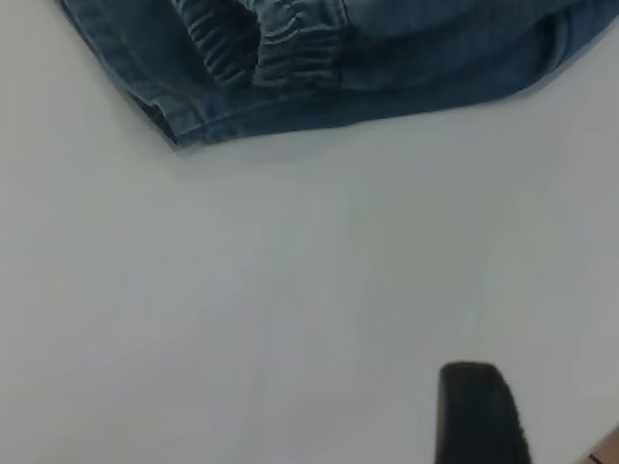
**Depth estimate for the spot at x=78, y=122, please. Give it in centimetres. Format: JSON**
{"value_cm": 51.2}

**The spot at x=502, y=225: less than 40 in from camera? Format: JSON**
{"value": true}

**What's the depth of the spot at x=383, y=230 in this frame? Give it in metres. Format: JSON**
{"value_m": 0.485}

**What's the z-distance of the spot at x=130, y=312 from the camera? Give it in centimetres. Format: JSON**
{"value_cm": 45.7}

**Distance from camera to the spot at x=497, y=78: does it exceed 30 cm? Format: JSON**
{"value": true}

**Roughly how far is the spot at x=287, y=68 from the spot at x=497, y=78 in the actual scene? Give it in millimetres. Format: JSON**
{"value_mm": 123}

